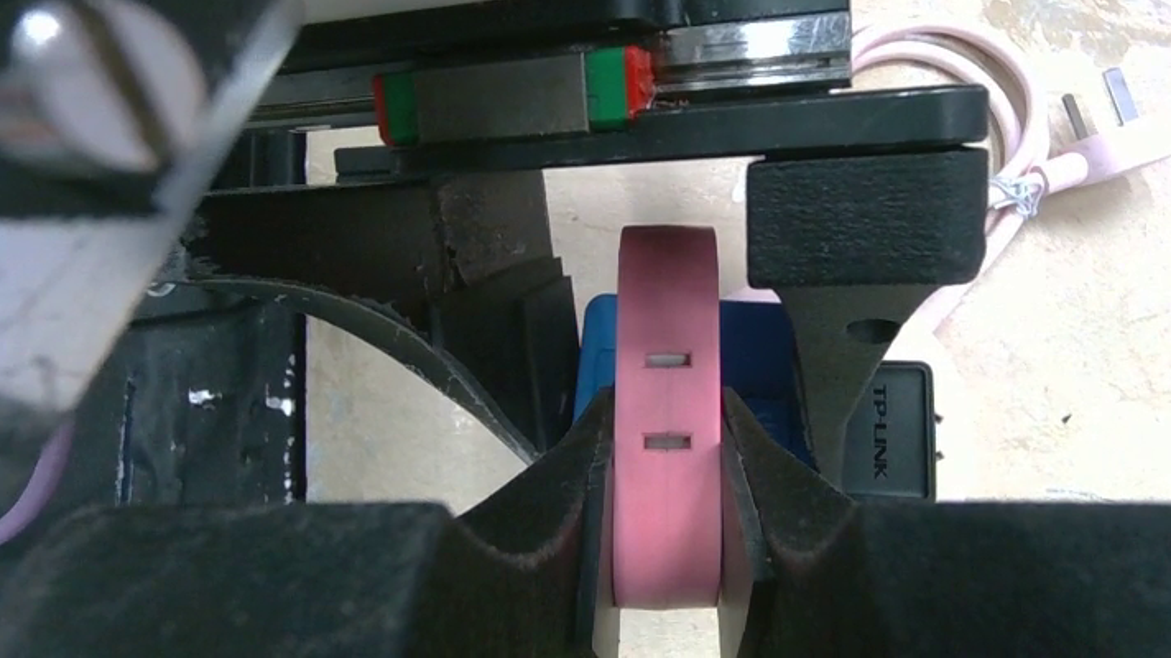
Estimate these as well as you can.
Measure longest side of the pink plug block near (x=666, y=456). Lengthwise, the pink plug block near (x=666, y=456) comes in at around 6.0 centimetres.
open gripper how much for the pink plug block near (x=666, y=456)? Width-wise, the pink plug block near (x=666, y=456) comes in at 1.6 centimetres.
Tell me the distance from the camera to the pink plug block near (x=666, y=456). The estimated depth of the pink plug block near (x=666, y=456) from the camera is 10.7 centimetres.
